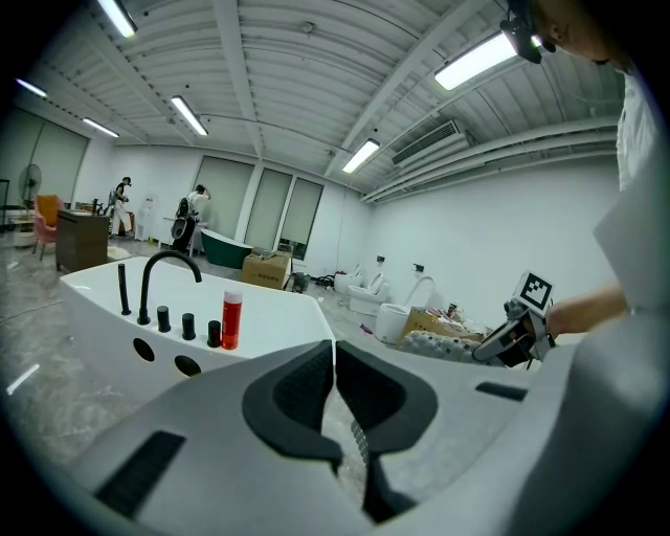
Let me know the depth of the spot at x=217, y=141. Use metres. Roughly is fine. Just the number.
Answer:
2.8
Need depth of the spot at x=343, y=267 from the camera. Use metres. Roughly is fine. Just the number.
Answer:
4.7
What is the distance between the camera and the spot at x=253, y=150? Use metres. Roughly is fine. Just the number.
Answer:
3.2
How far away does the spot at x=433, y=306 sit from the point where this was shot? Use metres. Roughly is fine. Just the number.
Answer:
2.1
Do you think the spot at x=376, y=171 or the spot at x=276, y=124 is closer to the camera?
Answer:
spot at x=276, y=124
Tell me the distance from the viewpoint to the spot at x=359, y=242. Use metres. Roughly is fine. Just the number.
Answer:
4.7
How far is the spot at x=376, y=171 away from the spot at x=253, y=150? Use metres. Roughly is fine. Just the number.
Answer:
3.0
Determine the distance from the spot at x=343, y=267 to the spot at x=359, y=242. Use metres. Roughly is fine. Just the number.
Answer:
0.9
